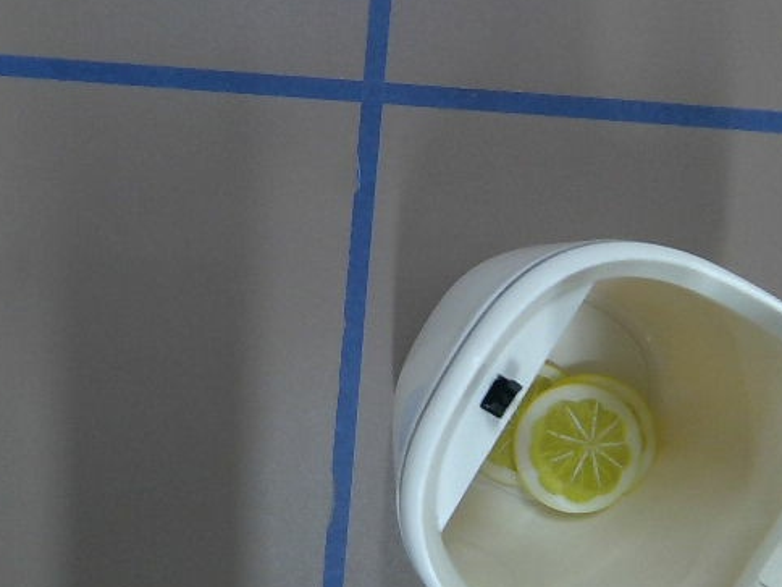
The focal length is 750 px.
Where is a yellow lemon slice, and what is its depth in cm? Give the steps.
Pixel: (580, 437)
Endpoints: (578, 380), (578, 511)
Apparent size = 511 − 380 = 131 px
Actual size ≈ 6.0 cm
Distance = focal length × actual size / apparent size = 750 × 6.0 / 131 = 34.4 cm
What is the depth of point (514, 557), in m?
0.339
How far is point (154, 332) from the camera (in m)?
0.354
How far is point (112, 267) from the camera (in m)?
0.353
